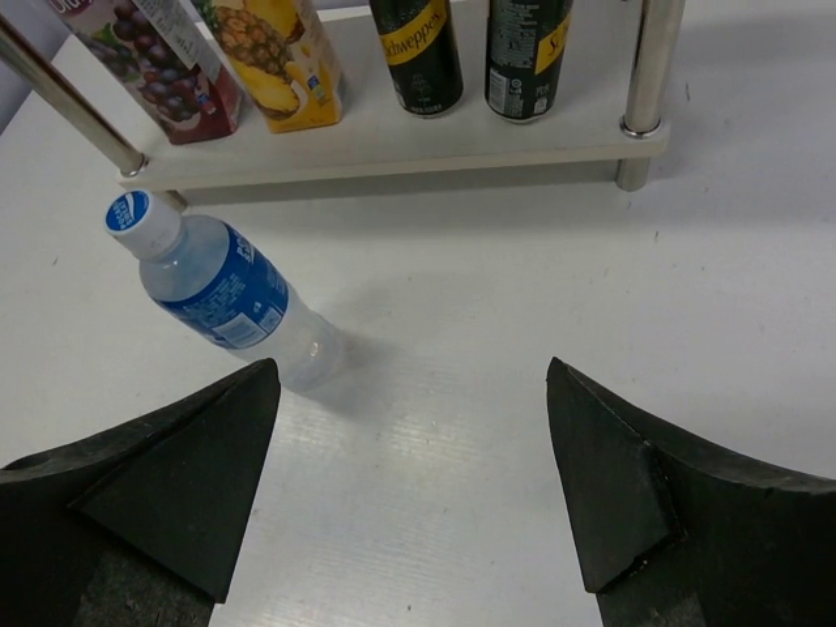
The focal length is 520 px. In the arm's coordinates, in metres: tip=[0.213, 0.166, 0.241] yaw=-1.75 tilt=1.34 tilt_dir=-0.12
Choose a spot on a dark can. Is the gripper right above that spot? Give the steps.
Dark can: at (416, 33)
Where the gripper would land: (509, 486)
Error right in the image ≈ -0.028 m
Error up in the image ≈ 0.284 m
Image right, in the arm's axes = (cos(yaw), sin(yaw)) = (cos(-1.75), sin(-1.75)) = (-0.178, -0.984)
Image up, in the arm's axes = (-sin(yaw), cos(yaw)) = (0.984, -0.178)
Move = error right · image right + error up · image up = -0.028 · (-0.178, -0.984) + 0.284 · (0.984, -0.178) = (0.284, -0.023) m
Target = tip + move = (0.213, 0.166) + (0.284, -0.023) = (0.497, 0.143) m
Length of the move = √(0.284² + (-0.023)²) = 0.285 m
Lined up (within 0.02 m)? 0.285 ≥ 0.02, so no
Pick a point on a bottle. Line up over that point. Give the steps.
Bottle: at (201, 271)
Where the gripper would land: (509, 486)
Error right in the image ≈ -0.142 m
Error up in the image ≈ 0.095 m
Image right, in the arm's axes = (cos(yaw), sin(yaw)) = (cos(-1.75), sin(-1.75)) = (-0.178, -0.984)
Image up, in the arm's axes = (-sin(yaw), cos(yaw)) = (0.984, -0.178)
Move = error right · image right + error up · image up = -0.142 · (-0.178, -0.984) + 0.095 · (0.984, -0.178) = (0.119, 0.123) m
Target = tip + move = (0.213, 0.166) + (0.119, 0.123) = (0.332, 0.289) m
Length of the move = √(0.119² + 0.123²) = 0.171 m
Lined up to begin with (within 0.02 m)? 0.171 ≥ 0.02, so no
